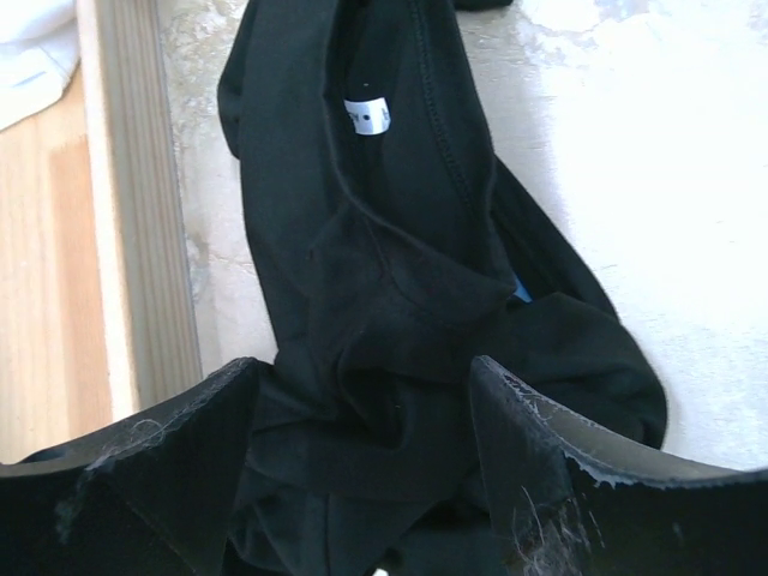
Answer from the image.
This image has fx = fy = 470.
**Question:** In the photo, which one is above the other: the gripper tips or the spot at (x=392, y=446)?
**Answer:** The gripper tips appear above the spot at (x=392, y=446) in the photo.

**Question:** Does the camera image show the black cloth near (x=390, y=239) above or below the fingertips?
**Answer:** The black cloth near (x=390, y=239) appears above the fingertips in the camera image.

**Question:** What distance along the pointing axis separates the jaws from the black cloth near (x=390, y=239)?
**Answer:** Estimated 39 mm.

